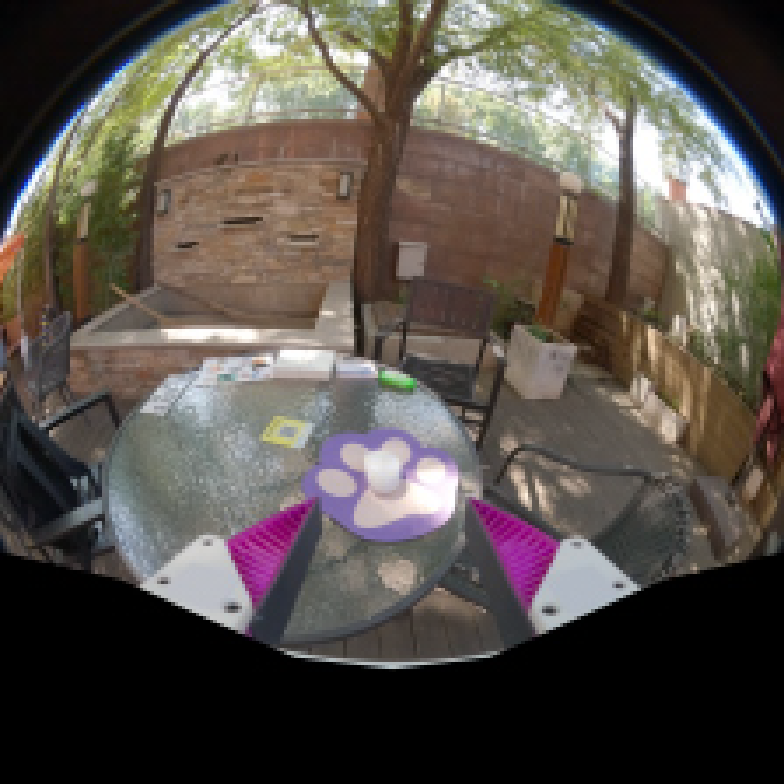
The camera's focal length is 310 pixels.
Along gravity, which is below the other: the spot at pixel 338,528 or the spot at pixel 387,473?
spot at pixel 338,528
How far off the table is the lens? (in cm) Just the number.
38.3
